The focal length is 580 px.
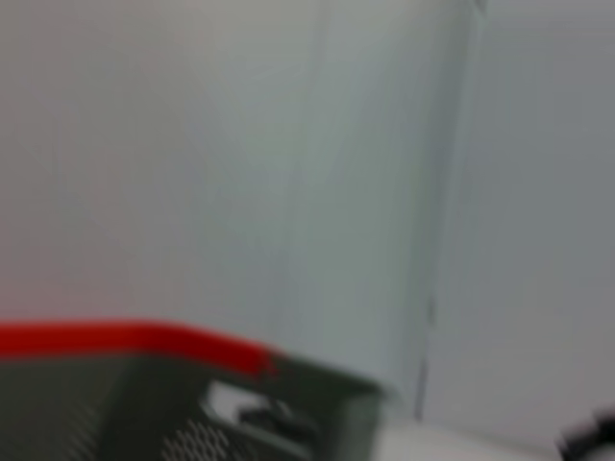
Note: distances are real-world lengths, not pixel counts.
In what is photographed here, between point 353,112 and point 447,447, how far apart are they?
0.536 metres

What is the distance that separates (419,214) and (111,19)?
0.544 m

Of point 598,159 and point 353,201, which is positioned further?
point 598,159

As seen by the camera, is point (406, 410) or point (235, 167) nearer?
point (235, 167)

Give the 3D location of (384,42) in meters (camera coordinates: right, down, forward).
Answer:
(0.106, -0.246, 0.753)

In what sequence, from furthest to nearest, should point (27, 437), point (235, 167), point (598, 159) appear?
point (598, 159) > point (235, 167) > point (27, 437)

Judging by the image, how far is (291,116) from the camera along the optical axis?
2.076ft

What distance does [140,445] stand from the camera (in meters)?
0.468

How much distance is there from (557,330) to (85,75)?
0.728 metres

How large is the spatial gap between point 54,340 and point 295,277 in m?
0.298

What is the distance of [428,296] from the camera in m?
0.923

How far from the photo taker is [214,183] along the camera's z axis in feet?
1.841

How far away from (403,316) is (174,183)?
465mm

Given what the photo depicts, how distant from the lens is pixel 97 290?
47.8cm

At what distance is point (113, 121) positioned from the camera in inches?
18.65

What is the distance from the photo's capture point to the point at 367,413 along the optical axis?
1.192ft

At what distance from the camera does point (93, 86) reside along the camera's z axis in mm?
457

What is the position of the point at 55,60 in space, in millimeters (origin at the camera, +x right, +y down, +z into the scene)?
(-181, -128, 433)

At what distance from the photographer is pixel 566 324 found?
0.858m

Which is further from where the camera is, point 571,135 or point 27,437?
point 571,135

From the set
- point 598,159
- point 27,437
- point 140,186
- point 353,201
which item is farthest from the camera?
point 598,159

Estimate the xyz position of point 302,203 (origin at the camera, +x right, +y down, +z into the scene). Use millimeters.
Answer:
(0, -36, 663)

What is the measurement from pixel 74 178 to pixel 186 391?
0.620 feet
